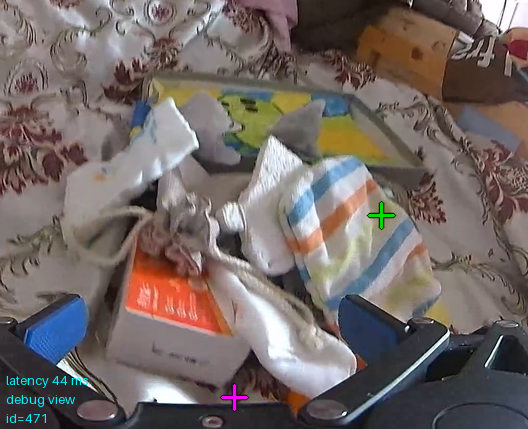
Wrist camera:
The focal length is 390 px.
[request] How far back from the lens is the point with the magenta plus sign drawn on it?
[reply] 22.0 cm
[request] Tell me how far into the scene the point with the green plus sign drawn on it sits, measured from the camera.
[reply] 30.6 cm
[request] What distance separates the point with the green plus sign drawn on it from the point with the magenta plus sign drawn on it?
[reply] 17.8 cm
